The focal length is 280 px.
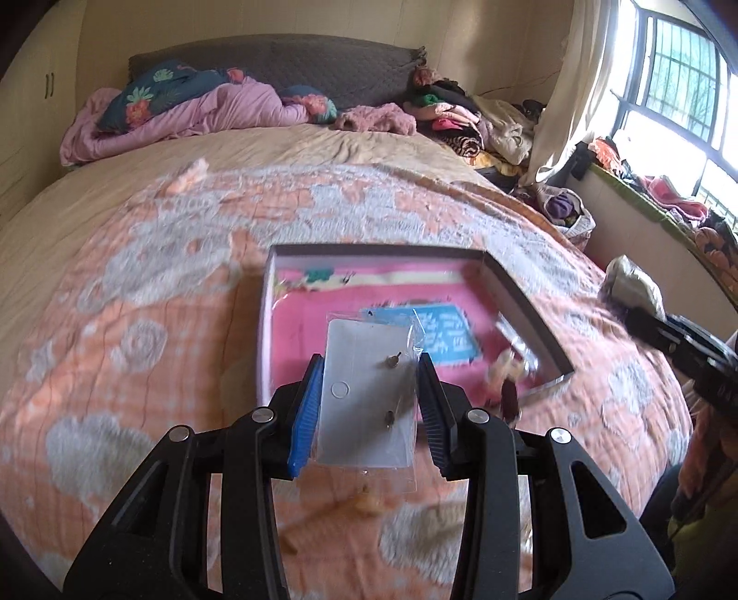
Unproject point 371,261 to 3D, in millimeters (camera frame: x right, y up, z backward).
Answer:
(4, 42, -358)

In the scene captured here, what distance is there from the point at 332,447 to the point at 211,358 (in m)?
0.18

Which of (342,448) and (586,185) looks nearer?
(342,448)

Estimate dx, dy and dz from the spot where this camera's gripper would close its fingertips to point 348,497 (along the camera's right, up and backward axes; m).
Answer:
(-0.014, -0.108, -0.033)

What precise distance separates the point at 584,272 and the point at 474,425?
609 millimetres

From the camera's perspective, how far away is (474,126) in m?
1.37

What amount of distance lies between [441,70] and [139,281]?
227.8cm

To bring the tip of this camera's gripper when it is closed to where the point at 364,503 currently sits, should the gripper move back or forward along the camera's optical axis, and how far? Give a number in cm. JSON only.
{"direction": "forward", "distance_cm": 2.1}

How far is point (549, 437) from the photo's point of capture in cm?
6.1

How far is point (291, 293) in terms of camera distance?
0.31 m

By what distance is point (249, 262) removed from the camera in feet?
1.10

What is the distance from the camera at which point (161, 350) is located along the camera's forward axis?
0.725 ft

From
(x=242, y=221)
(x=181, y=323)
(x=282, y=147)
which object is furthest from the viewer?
(x=282, y=147)

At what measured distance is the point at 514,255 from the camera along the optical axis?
1.576 ft

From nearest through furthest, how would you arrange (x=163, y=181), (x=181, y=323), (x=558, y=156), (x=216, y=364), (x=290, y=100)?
(x=216, y=364) < (x=181, y=323) < (x=163, y=181) < (x=290, y=100) < (x=558, y=156)

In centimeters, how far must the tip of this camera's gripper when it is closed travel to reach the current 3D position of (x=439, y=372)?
15.0

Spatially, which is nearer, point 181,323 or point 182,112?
point 181,323

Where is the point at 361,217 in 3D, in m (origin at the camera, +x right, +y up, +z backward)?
(-0.012, 0.133, -0.480)

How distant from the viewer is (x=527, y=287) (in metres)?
0.40

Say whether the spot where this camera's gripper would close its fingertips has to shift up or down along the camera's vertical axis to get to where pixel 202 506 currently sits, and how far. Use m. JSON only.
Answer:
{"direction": "down", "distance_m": 0.021}

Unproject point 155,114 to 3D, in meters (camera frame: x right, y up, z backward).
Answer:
(-0.947, 0.801, -0.799)

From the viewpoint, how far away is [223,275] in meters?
0.31

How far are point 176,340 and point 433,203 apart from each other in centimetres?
56.0

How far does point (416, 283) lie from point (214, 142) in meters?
1.00

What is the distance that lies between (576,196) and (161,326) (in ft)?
6.21

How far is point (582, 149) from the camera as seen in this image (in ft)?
4.27

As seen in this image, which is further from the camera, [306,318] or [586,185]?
[586,185]
